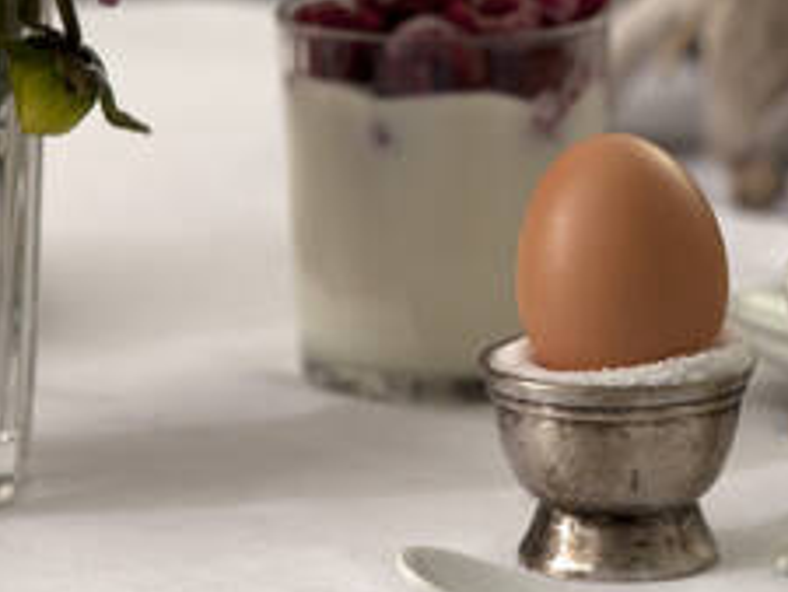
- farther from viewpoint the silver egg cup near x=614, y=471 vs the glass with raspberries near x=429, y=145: glass with raspberries
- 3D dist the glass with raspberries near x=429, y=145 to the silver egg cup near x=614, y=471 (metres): 0.155
